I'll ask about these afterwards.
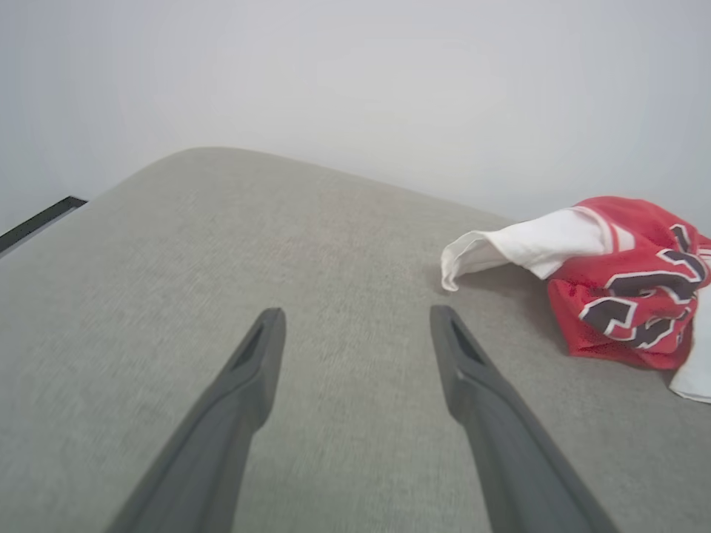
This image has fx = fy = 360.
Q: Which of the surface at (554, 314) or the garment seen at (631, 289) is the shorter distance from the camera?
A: Looks like the garment seen at (631, 289).
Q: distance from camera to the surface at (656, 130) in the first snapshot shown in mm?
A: Its depth is about 495mm.
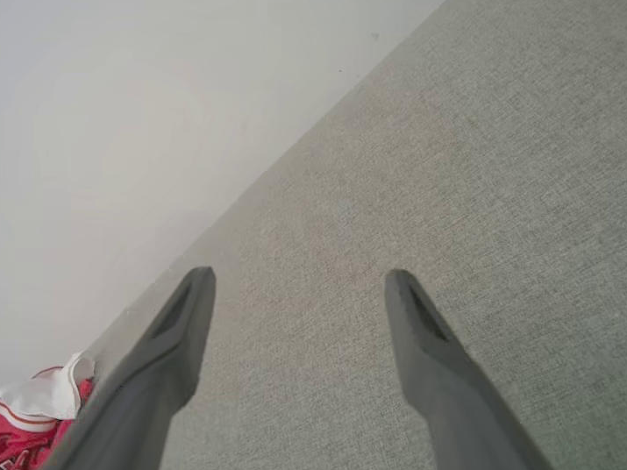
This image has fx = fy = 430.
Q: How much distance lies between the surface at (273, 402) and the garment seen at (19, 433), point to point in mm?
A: Somewhere around 382mm.
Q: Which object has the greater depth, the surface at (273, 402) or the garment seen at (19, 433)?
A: That's the garment seen at (19, 433).
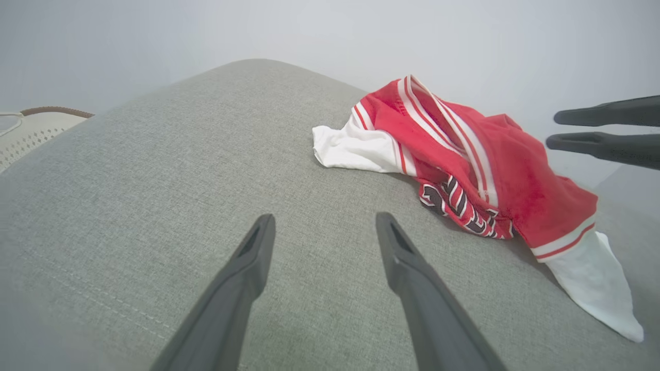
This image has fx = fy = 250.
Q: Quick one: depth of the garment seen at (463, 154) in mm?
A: Depth: 263mm.
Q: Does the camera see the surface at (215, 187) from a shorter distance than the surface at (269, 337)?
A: Nope.
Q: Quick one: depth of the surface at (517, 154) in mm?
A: Roughly 235mm.
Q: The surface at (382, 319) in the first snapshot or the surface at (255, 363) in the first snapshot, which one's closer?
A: The surface at (255, 363) in the first snapshot sits closer.
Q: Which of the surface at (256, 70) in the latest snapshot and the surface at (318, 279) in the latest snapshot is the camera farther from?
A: The more distant is the surface at (256, 70) in the latest snapshot.
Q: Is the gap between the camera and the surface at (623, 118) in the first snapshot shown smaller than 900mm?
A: Yep.
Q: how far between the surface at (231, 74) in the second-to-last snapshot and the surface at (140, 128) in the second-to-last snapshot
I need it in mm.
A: ~160mm
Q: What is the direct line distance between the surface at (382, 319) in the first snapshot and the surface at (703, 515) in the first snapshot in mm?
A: roughly 222mm
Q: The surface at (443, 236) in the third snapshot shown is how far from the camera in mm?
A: The camera is 250mm from the surface at (443, 236) in the third snapshot shown.
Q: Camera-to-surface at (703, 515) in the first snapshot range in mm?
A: 197mm, roughly.
